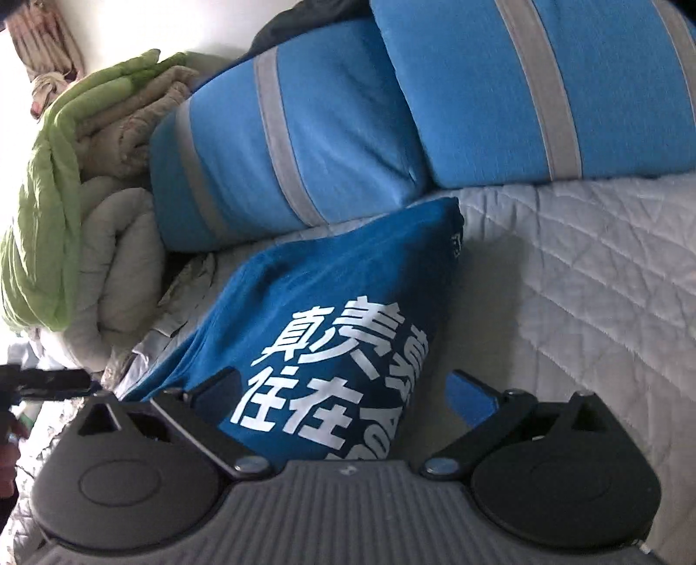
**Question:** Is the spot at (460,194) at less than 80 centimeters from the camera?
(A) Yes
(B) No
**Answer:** A

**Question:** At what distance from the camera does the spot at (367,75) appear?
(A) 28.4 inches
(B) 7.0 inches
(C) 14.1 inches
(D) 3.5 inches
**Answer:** C

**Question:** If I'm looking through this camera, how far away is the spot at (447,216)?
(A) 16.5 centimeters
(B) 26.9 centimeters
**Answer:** B

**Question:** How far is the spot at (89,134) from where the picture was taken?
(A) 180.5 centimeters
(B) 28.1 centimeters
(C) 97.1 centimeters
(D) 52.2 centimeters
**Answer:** D

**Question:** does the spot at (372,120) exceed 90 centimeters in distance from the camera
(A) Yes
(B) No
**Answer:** B

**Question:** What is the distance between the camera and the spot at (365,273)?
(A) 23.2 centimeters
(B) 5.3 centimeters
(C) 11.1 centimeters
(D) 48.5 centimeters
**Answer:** A

